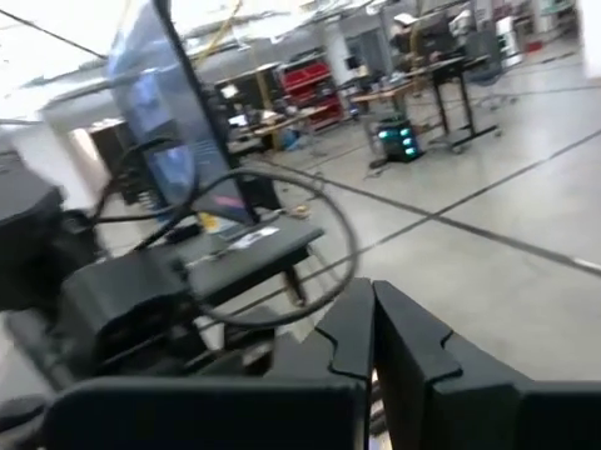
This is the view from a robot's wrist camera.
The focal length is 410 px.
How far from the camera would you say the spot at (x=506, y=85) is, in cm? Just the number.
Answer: 593.2
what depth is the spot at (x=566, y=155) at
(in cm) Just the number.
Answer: 336.7
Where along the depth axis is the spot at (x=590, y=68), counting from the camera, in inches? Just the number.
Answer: 199.3
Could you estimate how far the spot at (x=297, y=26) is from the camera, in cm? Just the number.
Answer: 575.5
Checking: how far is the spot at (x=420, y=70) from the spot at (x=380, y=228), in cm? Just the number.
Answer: 231.4
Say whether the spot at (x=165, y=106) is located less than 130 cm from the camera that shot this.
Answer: Yes
